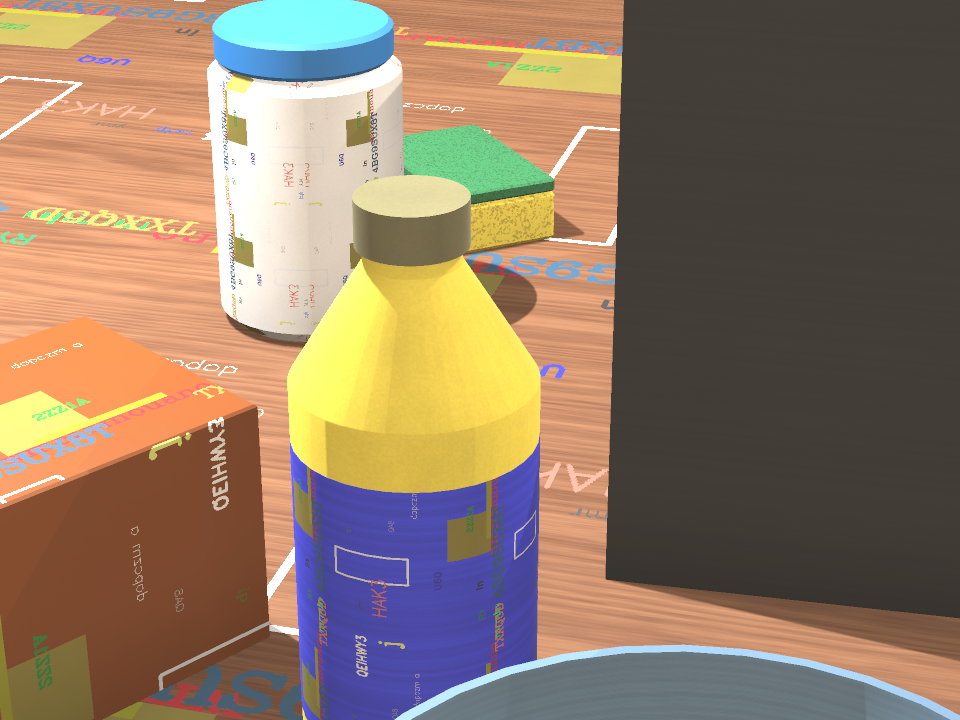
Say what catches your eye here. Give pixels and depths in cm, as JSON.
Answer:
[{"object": "bottle", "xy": [412, 468], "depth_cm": 49.6}]

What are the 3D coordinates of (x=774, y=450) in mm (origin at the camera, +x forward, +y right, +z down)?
(616, 91, 28)

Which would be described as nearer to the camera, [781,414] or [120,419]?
[120,419]

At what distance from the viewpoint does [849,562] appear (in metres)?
0.628

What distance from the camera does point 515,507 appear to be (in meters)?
0.516

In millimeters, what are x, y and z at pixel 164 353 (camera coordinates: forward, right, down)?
(805, -128, -3)

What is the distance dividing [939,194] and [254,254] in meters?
0.318

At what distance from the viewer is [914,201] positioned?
57.3cm

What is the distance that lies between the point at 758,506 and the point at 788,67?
0.143m

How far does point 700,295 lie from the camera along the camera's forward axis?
23.60 inches

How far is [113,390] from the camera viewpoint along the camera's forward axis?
1.937ft

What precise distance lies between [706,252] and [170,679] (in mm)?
205

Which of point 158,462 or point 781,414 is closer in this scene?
point 158,462

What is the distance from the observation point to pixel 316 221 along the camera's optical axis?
2.578 ft

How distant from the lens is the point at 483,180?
0.901 m

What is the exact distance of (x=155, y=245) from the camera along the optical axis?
0.909m

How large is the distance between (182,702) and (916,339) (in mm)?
243

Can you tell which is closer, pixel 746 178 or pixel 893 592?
pixel 746 178
